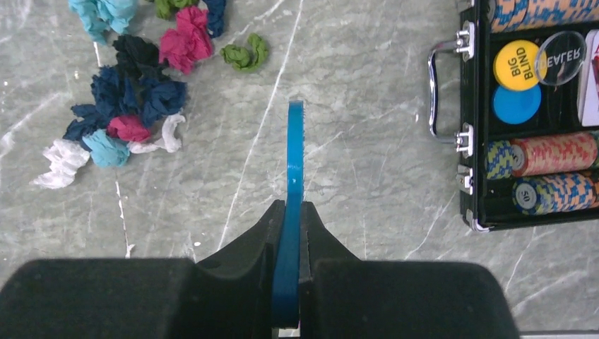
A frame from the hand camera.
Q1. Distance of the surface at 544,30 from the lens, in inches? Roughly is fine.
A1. The depth is 12 in.

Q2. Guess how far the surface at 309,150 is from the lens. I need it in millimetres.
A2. Approximately 342 mm.

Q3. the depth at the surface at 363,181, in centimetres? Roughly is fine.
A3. About 35 cm.

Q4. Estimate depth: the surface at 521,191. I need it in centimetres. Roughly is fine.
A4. Estimated at 33 cm.

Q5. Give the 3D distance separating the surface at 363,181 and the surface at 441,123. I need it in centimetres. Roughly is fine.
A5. They're about 11 cm apart.

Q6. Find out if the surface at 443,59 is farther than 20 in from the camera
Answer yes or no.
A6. No

